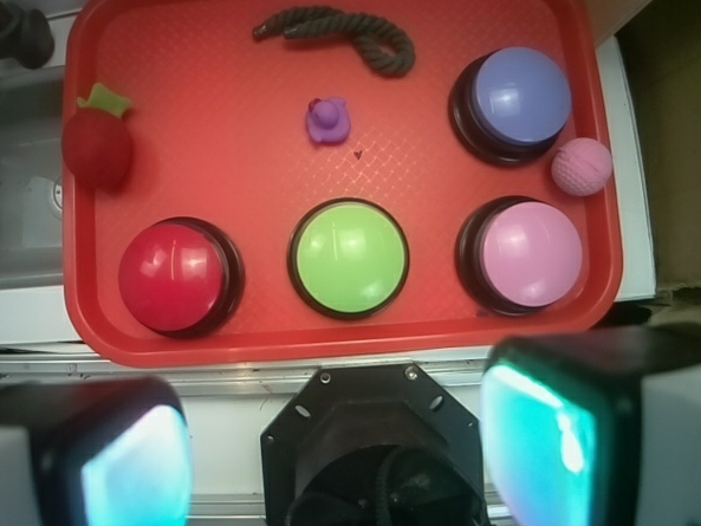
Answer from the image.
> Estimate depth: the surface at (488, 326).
28.4 cm
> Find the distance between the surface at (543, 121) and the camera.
26.5 cm
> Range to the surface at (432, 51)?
29.8 cm
